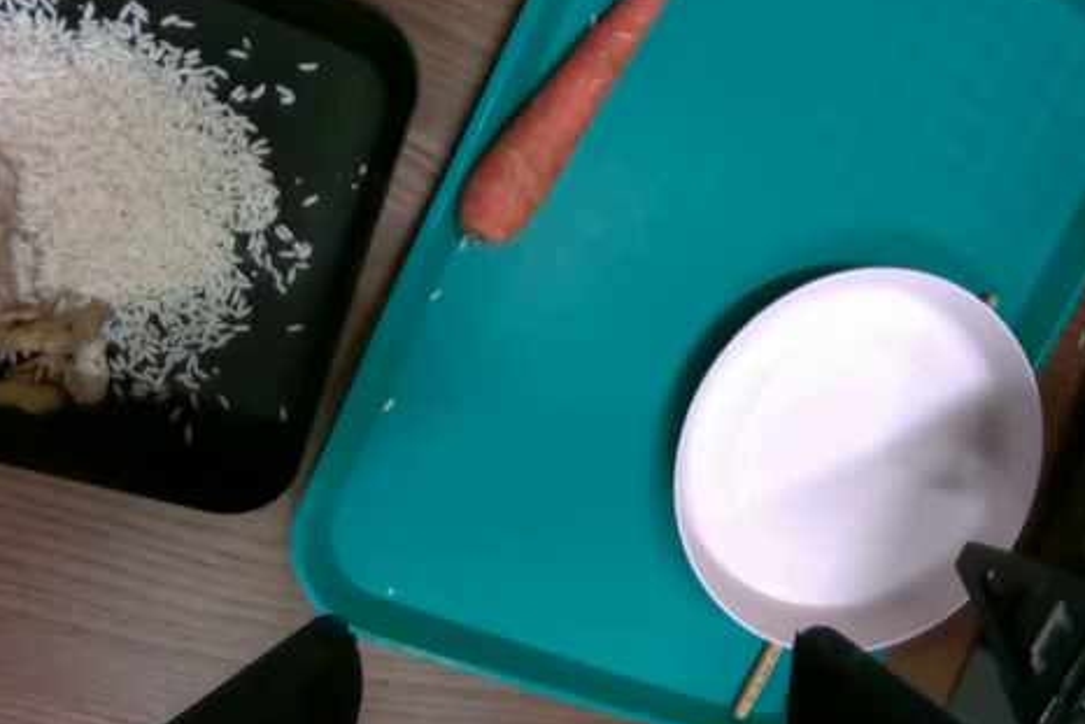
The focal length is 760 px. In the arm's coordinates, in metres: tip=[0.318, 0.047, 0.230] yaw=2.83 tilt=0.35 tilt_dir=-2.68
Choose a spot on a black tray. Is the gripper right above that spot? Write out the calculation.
Black tray: pixel (112, 445)
Going straight down, the gripper lands at: (434, 352)
Offset right in the picture ~ -0.124 m
Offset up in the picture ~ -0.030 m
Picture right, in the arm's axes = (cos(yaw), sin(yaw)) = (cos(2.83), sin(2.83)) = (-0.952, 0.307)
Picture up, in the arm's axes = (-sin(yaw), cos(yaw)) = (-0.307, -0.952)
Move = offset right * picture right + offset up * picture up = -0.124 * (-0.952, 0.307) + (-0.030) * (-0.307, -0.952) = (0.127, -0.010) m
Goal = tip + move = (0.318, 0.047) + (0.127, -0.010) = (0.445, 0.037) m
Distance to move = sqrt(0.127**2 + (-0.010)**2) = 0.127 m
Lined up (within 0.02 m)? 0.127 >= 0.02, so no
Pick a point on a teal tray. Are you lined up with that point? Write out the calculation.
Teal tray: pixel (909, 117)
Going straight down, the gripper lands at: (434, 352)
Offset right in the picture ~ 0.219 m
Offset up in the picture ~ 0.103 m
Picture right, in the arm's axes = (cos(yaw), sin(yaw)) = (cos(2.83), sin(2.83)) = (-0.952, 0.307)
Picture up, in the arm's axes = (-sin(yaw), cos(yaw)) = (-0.307, -0.952)
Move = offset right * picture right + offset up * picture up = 0.219 * (-0.952, 0.307) + 0.103 * (-0.307, -0.952) = (-0.240, -0.031) m
Goal = tip + move = (0.318, 0.047) + (-0.240, -0.031) = (0.078, 0.016) m
Distance to move = sqrt((-0.240)**2 + (-0.031)**2) = 0.242 m
Lined up (within 0.02 m)? 0.242 >= 0.02, so no
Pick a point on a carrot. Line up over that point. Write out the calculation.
Carrot: pixel (515, 175)
Going straight down, the gripper lands at: (434, 352)
Offset right in the picture ~ 0.031 m
Offset up in the picture ~ 0.071 m
Picture right, in the arm's axes = (cos(yaw), sin(yaw)) = (cos(2.83), sin(2.83)) = (-0.952, 0.307)
Picture up, in the arm's axes = (-sin(yaw), cos(yaw)) = (-0.307, -0.952)
Move = offset right * picture right + offset up * picture up = 0.031 * (-0.952, 0.307) + 0.071 * (-0.307, -0.952) = (-0.051, -0.058) m
Goal = tip + move = (0.318, 0.047) + (-0.051, -0.058) = (0.267, -0.011) m
Distance to move = sqrt((-0.051)**2 + (-0.058)**2) = 0.077 m
Already lined up (within 0.02 m)? 0.077 >= 0.02, so no
